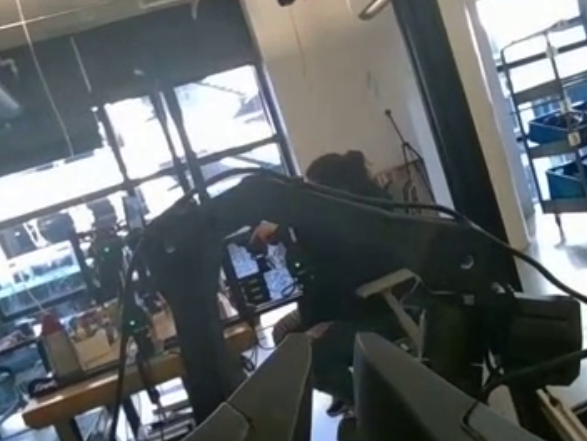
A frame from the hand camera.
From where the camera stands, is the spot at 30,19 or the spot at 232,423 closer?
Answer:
the spot at 232,423
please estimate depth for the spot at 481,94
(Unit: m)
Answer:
about 4.36 meters
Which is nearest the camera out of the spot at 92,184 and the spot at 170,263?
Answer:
the spot at 170,263
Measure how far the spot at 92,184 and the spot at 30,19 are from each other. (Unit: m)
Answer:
about 1.23 meters
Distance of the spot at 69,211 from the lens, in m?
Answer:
about 3.87 meters
